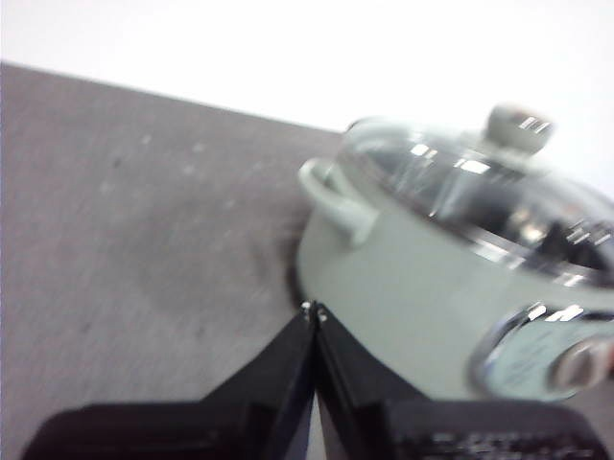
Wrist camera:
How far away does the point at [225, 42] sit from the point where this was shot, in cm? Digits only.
69.8
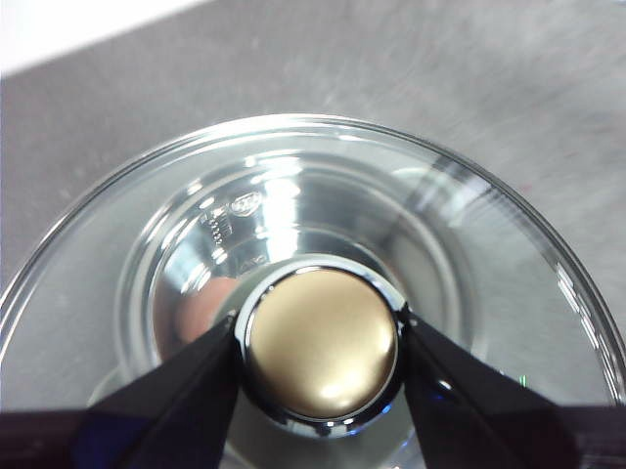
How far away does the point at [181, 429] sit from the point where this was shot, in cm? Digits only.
8.3
